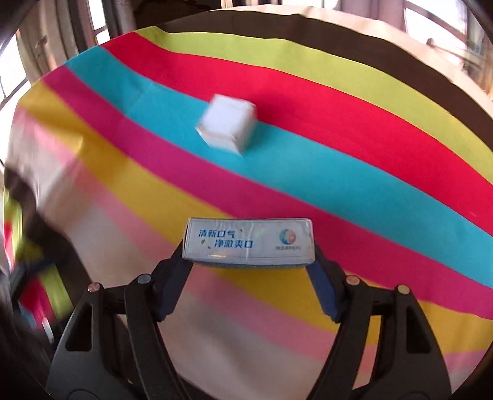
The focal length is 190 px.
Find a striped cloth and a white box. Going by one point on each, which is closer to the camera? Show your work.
Striped cloth: pixel (372, 141), depth ≈ 17.2 cm
White box: pixel (226, 242), depth ≈ 9.3 cm
Compare the depths: 9.3 < 17.2
Answer: white box
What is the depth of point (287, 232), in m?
0.09
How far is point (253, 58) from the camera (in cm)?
19.8
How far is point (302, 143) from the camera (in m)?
0.19
